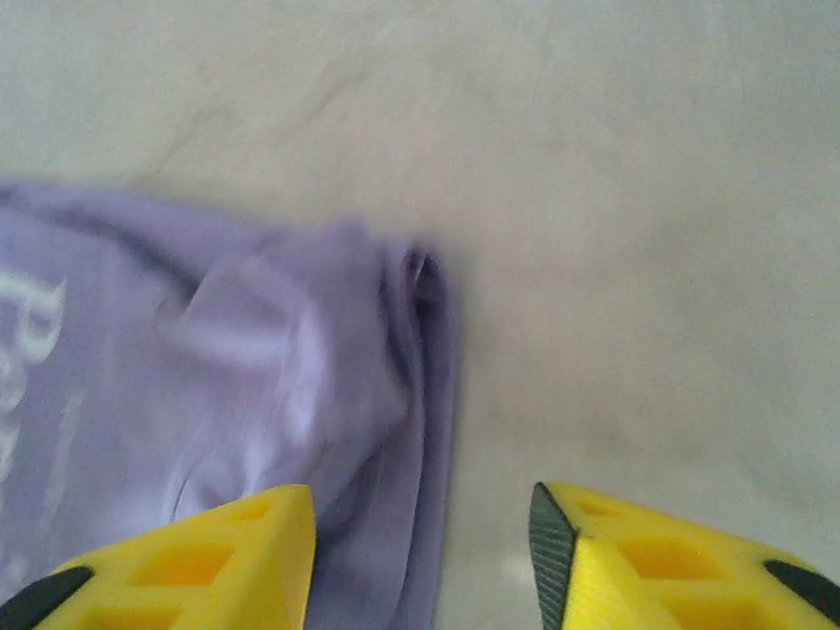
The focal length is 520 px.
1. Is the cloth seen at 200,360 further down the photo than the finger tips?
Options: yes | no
no
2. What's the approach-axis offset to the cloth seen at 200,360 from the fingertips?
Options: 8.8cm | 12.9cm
8.8cm
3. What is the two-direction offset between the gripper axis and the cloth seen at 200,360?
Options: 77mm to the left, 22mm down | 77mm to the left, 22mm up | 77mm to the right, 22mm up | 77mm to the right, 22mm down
77mm to the left, 22mm down
